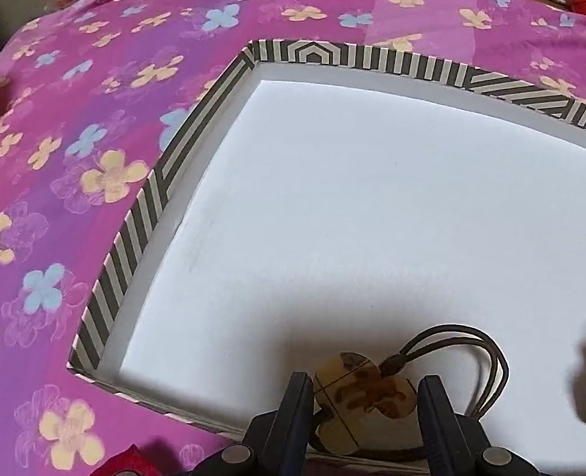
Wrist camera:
Query: Give me the depth of the striped box at pixel (168, 192).
Result: 18.4 cm.
Query: Need depth of the flat heart-shaped pendant at pixel (363, 396) from the camera.
Result: 11.4 cm.
Query: What distance is point (126, 265) from the camera at?
Result: 15.9 cm.
Query: What's the depth to point (556, 4)?
Result: 49.0 cm.
Query: Quick check: how far is point (126, 265) from the flat heart-shaped pendant at pixel (363, 396)?
Result: 11.6 cm.
Query: What depth does the camera see point (382, 259) at?
Result: 17.3 cm.
Query: please estimate depth for point (561, 311)
Result: 14.7 cm.
